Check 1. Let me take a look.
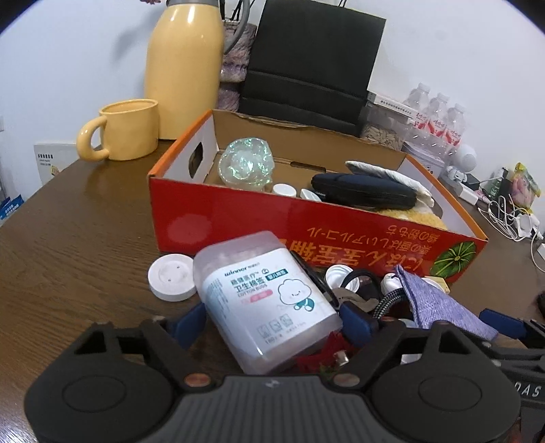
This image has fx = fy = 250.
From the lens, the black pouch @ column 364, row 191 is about 22.4 centimetres away.
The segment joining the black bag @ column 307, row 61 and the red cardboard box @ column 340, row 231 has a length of 43.1 centimetres.
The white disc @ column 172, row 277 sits 17.3 centimetres from the camera.
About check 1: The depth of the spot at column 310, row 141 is 35.6 centimetres.
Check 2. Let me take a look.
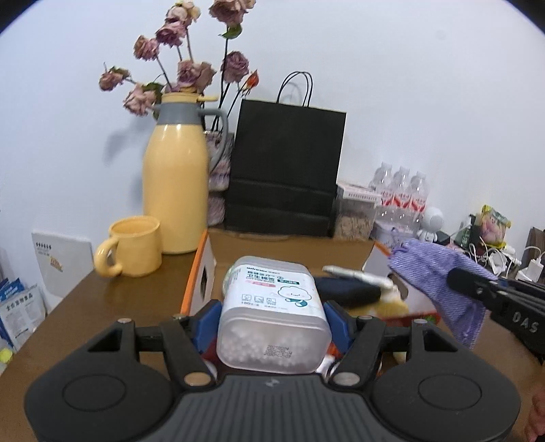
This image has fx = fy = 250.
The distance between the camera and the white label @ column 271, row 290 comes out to 14.3 centimetres.
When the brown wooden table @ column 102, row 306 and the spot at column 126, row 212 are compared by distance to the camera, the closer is the brown wooden table @ column 102, row 306.
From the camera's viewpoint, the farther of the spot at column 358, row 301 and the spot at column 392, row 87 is the spot at column 392, row 87.
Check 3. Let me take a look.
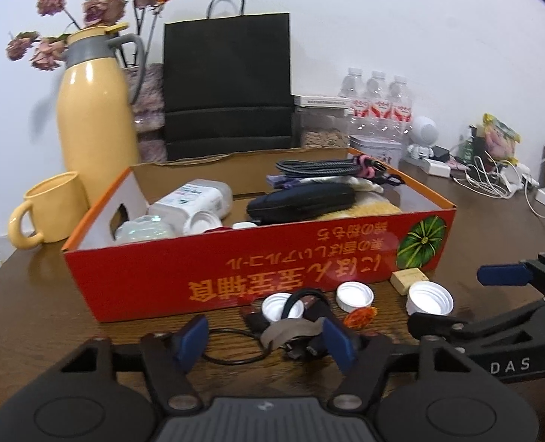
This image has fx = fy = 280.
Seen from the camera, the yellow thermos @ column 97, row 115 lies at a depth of 34.2 centimetres.
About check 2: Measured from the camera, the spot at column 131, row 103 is 39.2 centimetres away.
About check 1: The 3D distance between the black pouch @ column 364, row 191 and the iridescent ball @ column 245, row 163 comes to 12.2 centimetres.
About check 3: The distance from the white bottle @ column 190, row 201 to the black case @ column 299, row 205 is 12.4 centimetres.
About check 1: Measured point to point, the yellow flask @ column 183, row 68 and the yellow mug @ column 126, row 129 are 13.7 centimetres apart.
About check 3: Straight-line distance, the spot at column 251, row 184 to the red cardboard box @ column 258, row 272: 22.5 centimetres.
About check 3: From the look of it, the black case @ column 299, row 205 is 23.0 centimetres from the camera.
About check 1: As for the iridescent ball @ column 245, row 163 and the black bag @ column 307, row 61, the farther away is the black bag.
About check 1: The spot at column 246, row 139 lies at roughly 25.7 centimetres from the camera.
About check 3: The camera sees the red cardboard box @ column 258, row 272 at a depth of 19.4 centimetres.
